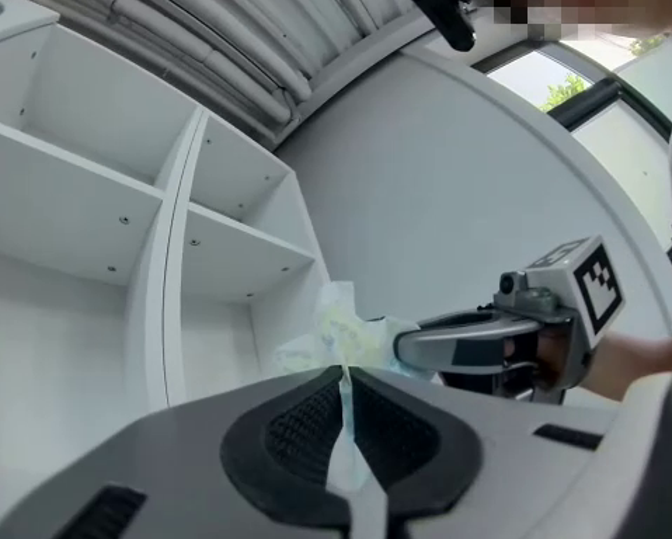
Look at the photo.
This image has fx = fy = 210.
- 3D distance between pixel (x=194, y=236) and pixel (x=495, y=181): 77.9 cm
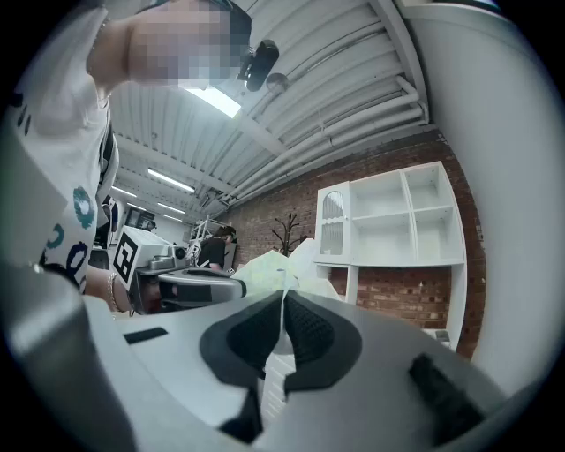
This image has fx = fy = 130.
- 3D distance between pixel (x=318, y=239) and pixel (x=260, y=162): 191.0 cm
